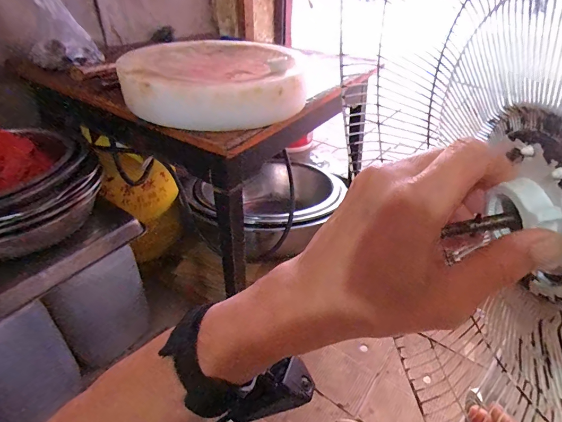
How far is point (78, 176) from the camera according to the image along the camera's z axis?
2.714 feet

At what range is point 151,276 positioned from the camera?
128.6 centimetres

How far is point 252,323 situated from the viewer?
218mm

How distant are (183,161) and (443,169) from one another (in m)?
1.131

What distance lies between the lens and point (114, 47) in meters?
1.255

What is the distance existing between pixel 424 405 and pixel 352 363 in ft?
2.687

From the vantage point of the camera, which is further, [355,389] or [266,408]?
[355,389]

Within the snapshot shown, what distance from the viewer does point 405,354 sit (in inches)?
14.43

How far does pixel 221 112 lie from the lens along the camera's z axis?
28.97 inches

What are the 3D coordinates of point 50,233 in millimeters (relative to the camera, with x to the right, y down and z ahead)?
(-499, 48, 803)

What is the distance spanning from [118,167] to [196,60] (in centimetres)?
41.3

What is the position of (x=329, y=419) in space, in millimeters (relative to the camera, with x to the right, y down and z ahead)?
(133, 561, 957)

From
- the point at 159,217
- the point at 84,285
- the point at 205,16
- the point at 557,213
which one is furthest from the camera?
the point at 205,16

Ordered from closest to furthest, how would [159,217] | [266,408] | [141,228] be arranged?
[266,408] < [141,228] < [159,217]

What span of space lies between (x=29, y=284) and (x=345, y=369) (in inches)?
33.61

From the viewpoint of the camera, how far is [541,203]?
176 mm

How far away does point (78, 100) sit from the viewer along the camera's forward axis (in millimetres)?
982

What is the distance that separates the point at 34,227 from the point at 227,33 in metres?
1.140

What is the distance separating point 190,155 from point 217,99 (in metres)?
0.537

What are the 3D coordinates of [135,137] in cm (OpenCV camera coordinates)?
(-40.6, -20.5, 102.1)

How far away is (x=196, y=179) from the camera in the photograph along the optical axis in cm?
128.8

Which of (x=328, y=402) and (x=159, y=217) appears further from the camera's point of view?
(x=159, y=217)

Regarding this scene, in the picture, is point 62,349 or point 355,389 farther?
point 355,389
